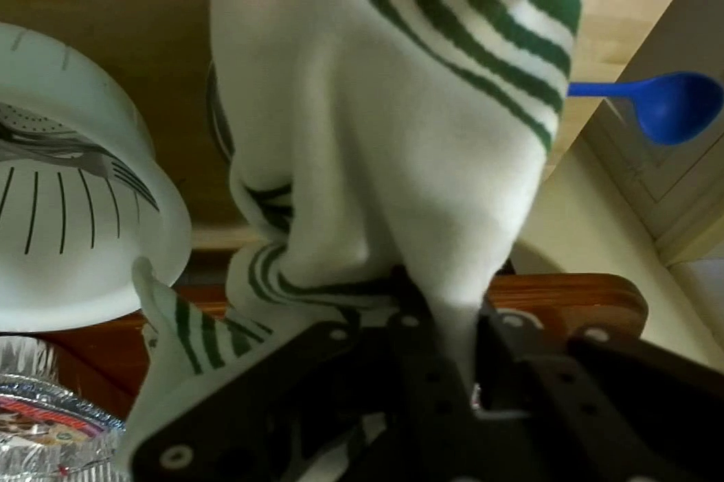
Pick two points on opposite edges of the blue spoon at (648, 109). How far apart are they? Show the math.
True span ≈ 6.5 cm
Edges: (645, 79), (651, 139)
Span in the image = √((651 − 645)² + (139 − 79)²) = 60 px
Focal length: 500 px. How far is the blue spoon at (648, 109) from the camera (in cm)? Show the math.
Distance = focal length × true span / span in the image = 500 × 6.5 / 60 = 54.2 cm
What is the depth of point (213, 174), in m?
0.540
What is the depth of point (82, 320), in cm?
44.5
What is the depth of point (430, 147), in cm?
12.4
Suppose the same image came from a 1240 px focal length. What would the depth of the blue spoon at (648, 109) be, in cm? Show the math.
Distance = focal length × true span / span in the image = 1240 × 6.5 / 60 = 134.3 cm
